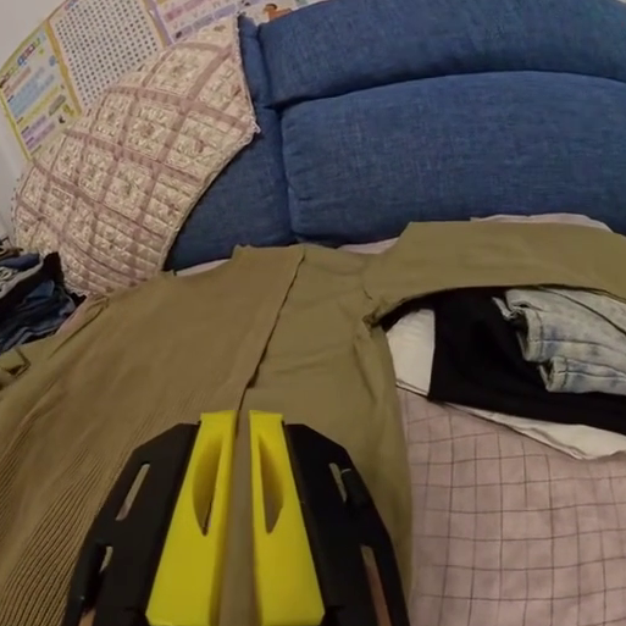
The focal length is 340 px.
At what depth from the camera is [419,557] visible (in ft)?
1.027

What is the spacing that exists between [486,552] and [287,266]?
93.6 cm

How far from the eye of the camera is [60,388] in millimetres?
838

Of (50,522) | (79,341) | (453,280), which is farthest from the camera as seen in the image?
(79,341)

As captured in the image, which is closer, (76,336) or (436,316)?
(436,316)

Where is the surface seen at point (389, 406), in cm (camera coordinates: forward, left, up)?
(45.8, -10.8, -12.3)

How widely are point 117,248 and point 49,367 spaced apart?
636mm

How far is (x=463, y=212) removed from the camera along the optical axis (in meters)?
1.033

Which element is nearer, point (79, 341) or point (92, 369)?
point (92, 369)

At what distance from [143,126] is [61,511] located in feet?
4.709

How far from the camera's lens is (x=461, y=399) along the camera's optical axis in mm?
463

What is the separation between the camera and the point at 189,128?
48.22 inches

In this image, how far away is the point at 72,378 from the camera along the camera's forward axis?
874mm

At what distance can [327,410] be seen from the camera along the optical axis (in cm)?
52.2

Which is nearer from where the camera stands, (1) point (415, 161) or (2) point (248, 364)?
(2) point (248, 364)

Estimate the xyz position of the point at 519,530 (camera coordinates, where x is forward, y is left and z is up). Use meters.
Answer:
(0.309, -0.252, -0.223)

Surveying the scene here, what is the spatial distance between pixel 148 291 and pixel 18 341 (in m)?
0.712

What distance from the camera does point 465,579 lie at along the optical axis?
281mm

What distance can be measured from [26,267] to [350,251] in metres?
1.592

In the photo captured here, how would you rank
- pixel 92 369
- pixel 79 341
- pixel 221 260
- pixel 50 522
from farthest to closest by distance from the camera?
1. pixel 221 260
2. pixel 79 341
3. pixel 92 369
4. pixel 50 522

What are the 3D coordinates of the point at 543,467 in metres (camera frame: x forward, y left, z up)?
(0.359, -0.301, -0.167)

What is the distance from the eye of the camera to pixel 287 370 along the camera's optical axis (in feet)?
2.078

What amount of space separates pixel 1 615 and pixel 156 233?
1.356 m
